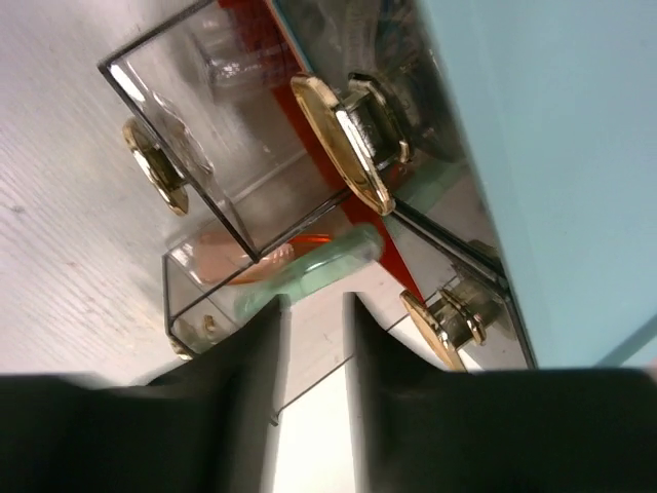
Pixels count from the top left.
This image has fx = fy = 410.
- In terms of distance from the camera, by what margin does the point at [58, 242] exceed the point at [358, 131]? I need it in mm.
- It's 96 millimeters farther away.
- Identify whichever of the point at [51, 157] and the point at [515, 321] lies farther from the camera.
- The more distant is the point at [51, 157].
- For this image, determine the depth of the point at [214, 16]. I need it in mm.
- I'd say 167 millimeters.
